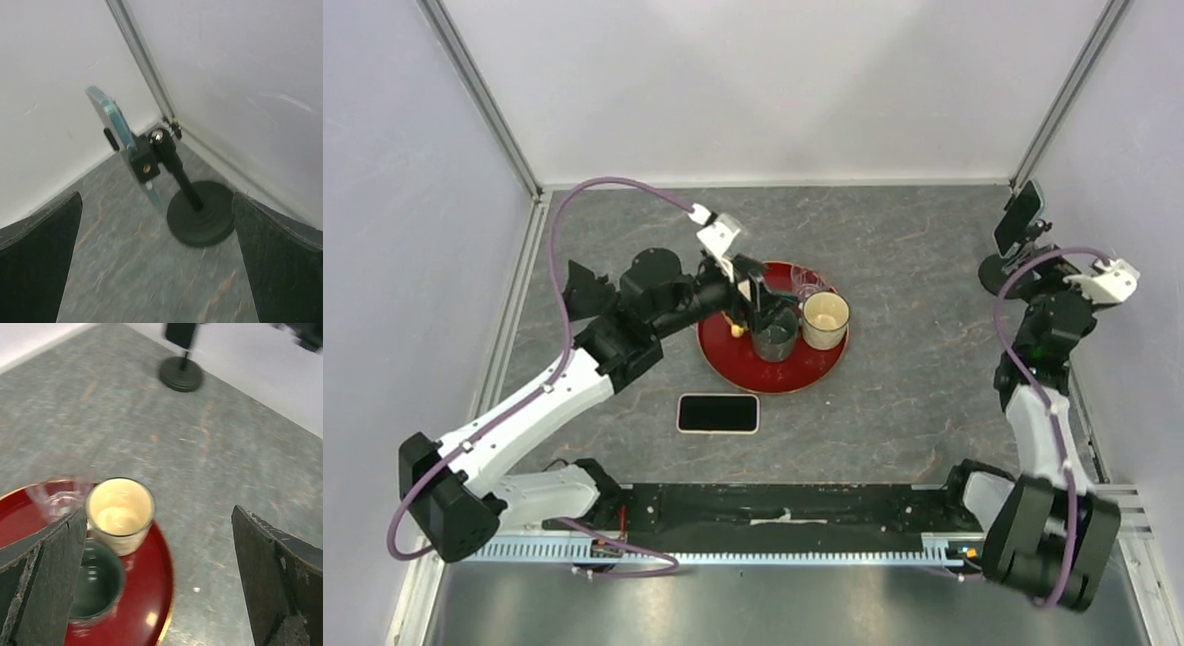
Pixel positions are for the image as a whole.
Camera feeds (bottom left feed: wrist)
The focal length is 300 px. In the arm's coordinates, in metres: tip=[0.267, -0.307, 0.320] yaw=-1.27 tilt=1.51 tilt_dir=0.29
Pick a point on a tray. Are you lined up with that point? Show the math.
Tray: pixel (159, 575)
Spot straight below the gripper: (127, 625)
Gap right in the picture ≈ 0.042 m
Gap up in the picture ≈ 0.067 m
Picture right, in the arm's axes = (cos(yaw), sin(yaw)) = (cos(-1.27), sin(-1.27)) = (0.296, -0.955)
Picture up, in the arm's axes = (-sin(yaw), cos(yaw)) = (0.955, 0.296)
Move = gap right · picture right + gap up · picture up = 0.042 · (0.296, -0.955) + 0.067 · (0.955, 0.296) = (0.076, -0.020) m
New position = tip + move = (0.267, -0.307) + (0.076, -0.020) = (0.343, -0.327) m
Length of the move = √(0.076² + (-0.020)²) = 0.079 m
Lined up (within 0.02 m)? 0.079 ≥ 0.02, so no
